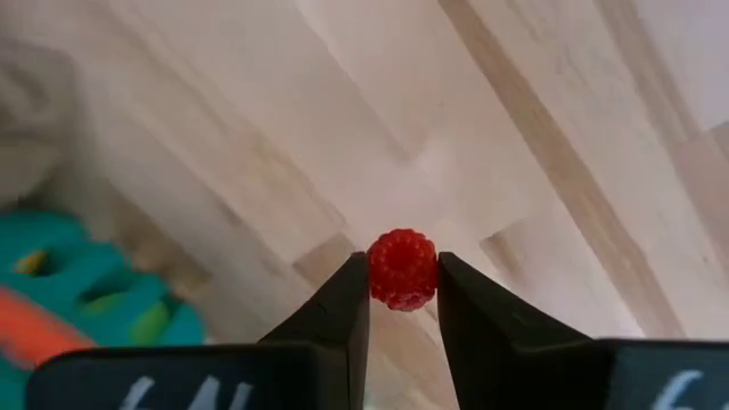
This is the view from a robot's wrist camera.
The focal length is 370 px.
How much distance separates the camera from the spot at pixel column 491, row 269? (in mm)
188 millimetres
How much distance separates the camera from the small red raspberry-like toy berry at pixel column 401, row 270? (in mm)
103 millimetres
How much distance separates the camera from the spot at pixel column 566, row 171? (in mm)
160 millimetres
